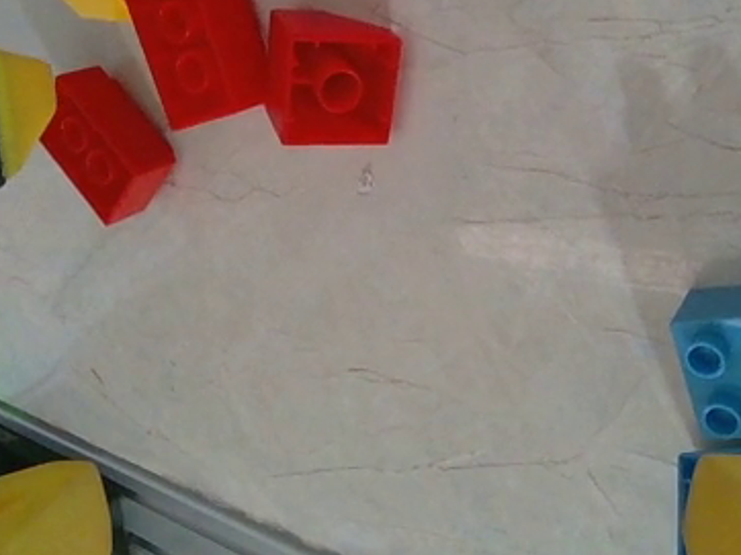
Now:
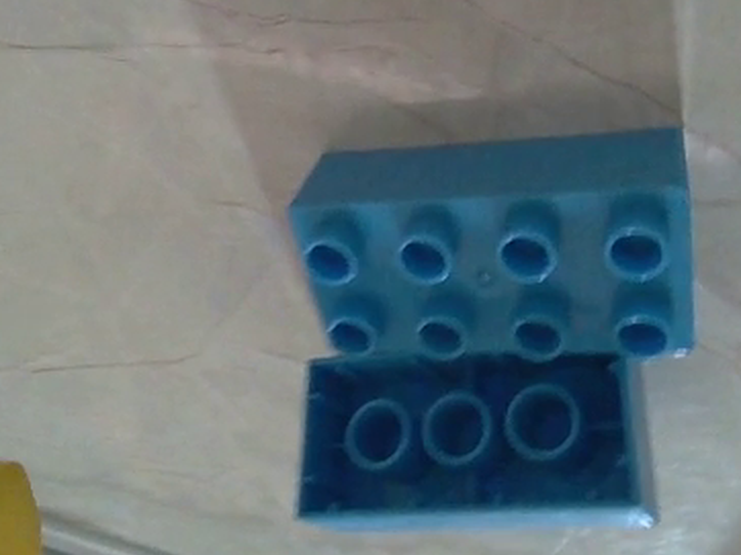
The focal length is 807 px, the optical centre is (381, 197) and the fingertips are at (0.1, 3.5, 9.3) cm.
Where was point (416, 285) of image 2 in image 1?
out of view
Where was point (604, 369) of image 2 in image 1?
out of view
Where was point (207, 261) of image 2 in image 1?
[595, 375]
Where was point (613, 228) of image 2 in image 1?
out of view
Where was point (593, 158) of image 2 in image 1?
out of view
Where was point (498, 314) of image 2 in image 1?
out of view
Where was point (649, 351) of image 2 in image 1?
out of view
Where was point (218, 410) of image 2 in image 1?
[594, 507]
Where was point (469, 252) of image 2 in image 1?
out of view
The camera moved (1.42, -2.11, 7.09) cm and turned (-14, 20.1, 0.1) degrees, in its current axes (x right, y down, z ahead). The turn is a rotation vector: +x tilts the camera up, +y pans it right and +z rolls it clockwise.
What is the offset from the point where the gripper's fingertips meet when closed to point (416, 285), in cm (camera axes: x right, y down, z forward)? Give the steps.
Same point in image 1: out of view, so can't triangulate
Depth ≈ 13.3 cm
Right of the camera = (x − centre x) × depth / focal length = (416 − 381) × 13.3 / 807 = 0.6 cm
Down from the camera = (y − centre y) × depth / focal length = (285 − 197) × 13.3 / 807 = 1.5 cm
From the fingertips = (right, down, depth) − fingertips = (0.6, 1.5, 13.3) − (0.1, 3.5, 9.3) = (0.5, -2.0, 4.0) cm
Would the fingertips close on that exact spot? no
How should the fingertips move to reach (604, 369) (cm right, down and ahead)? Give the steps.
Same point in image 1: out of view, so can't triangulate
Depth ≈ 13.9 cm
Right of the camera = (x − centre x) × depth / focal length = (604 − 381) × 13.9 / 807 = 3.8 cm
Down from the camera = (y − centre y) × depth / focal length = (369 − 197) × 13.9 / 807 = 3.0 cm
From the fingertips = (right, down, depth) − fingertips = (3.8, 3.0, 13.9) − (0.1, 3.5, 9.3) = (3.7, -0.5, 4.6) cm
Would the fingertips close on that exact spot? no
